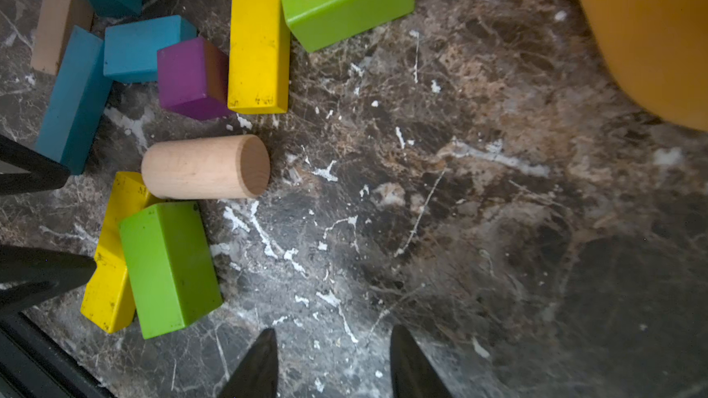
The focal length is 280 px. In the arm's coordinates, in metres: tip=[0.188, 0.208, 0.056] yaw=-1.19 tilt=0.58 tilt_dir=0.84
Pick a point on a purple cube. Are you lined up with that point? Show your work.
Purple cube: pixel (192, 63)
Going straight down, the gripper lands at: (361, 295)
Offset right in the image ≈ -0.078 m
Offset up in the image ≈ 0.109 m
Image right, in the arm's axes = (cos(yaw), sin(yaw)) = (cos(-1.19), sin(-1.19)) = (0.372, -0.928)
Image up, in the arm's axes = (-sin(yaw), cos(yaw)) = (0.928, 0.372)
Move = offset right · image right + offset up · image up = -0.078 · (0.372, -0.928) + 0.109 · (0.928, 0.372) = (0.072, 0.113) m
New position = tip + move = (0.188, 0.208) + (0.072, 0.113) = (0.260, 0.321) m
Length of the move = √(0.072² + 0.113²) = 0.134 m
Lined up (within 0.02 m)? 0.134 ≥ 0.02, so no
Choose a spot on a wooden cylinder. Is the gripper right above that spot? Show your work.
Wooden cylinder: pixel (208, 167)
Going straight down, the gripper lands at: (361, 295)
Offset right in the image ≈ -0.068 m
Offset up in the image ≈ 0.059 m
Image right, in the arm's axes = (cos(yaw), sin(yaw)) = (cos(-1.19), sin(-1.19)) = (0.372, -0.928)
Image up, in the arm's axes = (-sin(yaw), cos(yaw)) = (0.928, 0.372)
Move = offset right · image right + offset up · image up = -0.068 · (0.372, -0.928) + 0.059 · (0.928, 0.372) = (0.029, 0.085) m
New position = tip + move = (0.188, 0.208) + (0.029, 0.085) = (0.217, 0.293) m
Length of the move = √(0.029² + 0.085²) = 0.090 m
Lined up (within 0.02 m)? 0.090 ≥ 0.02, so no
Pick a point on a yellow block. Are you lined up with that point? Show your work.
Yellow block: pixel (259, 31)
Going straight down, the gripper lands at: (361, 295)
Offset right in the image ≈ -0.049 m
Offset up in the image ≈ 0.127 m
Image right, in the arm's axes = (cos(yaw), sin(yaw)) = (cos(-1.19), sin(-1.19)) = (0.372, -0.928)
Image up, in the arm's axes = (-sin(yaw), cos(yaw)) = (0.928, 0.372)
Move = offset right · image right + offset up · image up = -0.049 · (0.372, -0.928) + 0.127 · (0.928, 0.372) = (0.100, 0.093) m
New position = tip + move = (0.188, 0.208) + (0.100, 0.093) = (0.288, 0.301) m
Length of the move = √(0.100² + 0.093²) = 0.137 m
Lined up (within 0.02 m)? 0.137 ≥ 0.02, so no
